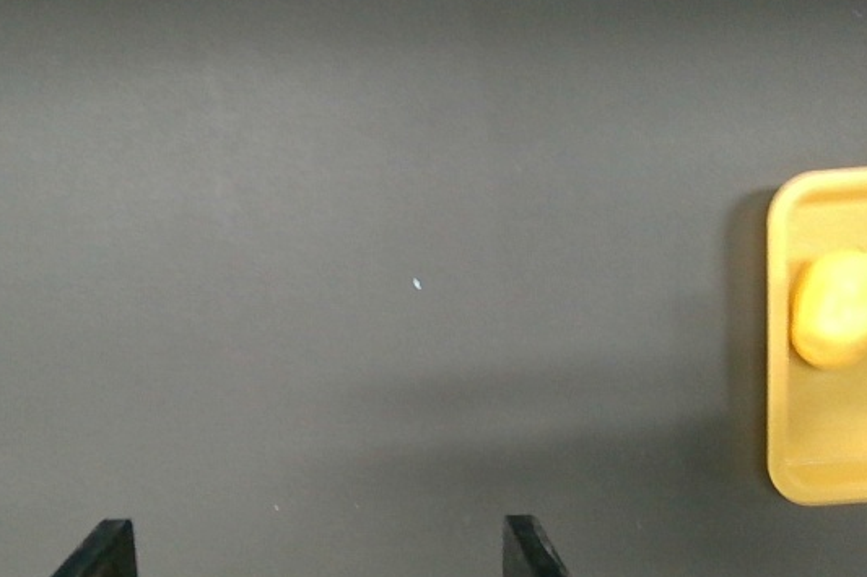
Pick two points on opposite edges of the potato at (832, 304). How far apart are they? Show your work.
True span ≈ 8.8 cm
Opposite edges: (832, 252), (832, 368)
Apparent span = 368 − 252 = 116 px
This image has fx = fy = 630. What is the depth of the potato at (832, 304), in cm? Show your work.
Distance from the camera = focal length × true span ÷ apparent span = 630 × 8.8 ÷ 116 = 47.8 cm
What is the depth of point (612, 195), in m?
0.504
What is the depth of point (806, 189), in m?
0.476
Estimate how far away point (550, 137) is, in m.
0.498
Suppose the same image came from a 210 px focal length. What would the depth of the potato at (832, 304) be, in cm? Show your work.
Distance from the camera = focal length × true span ÷ apparent span = 210 × 8.8 ÷ 116 = 15.9 cm
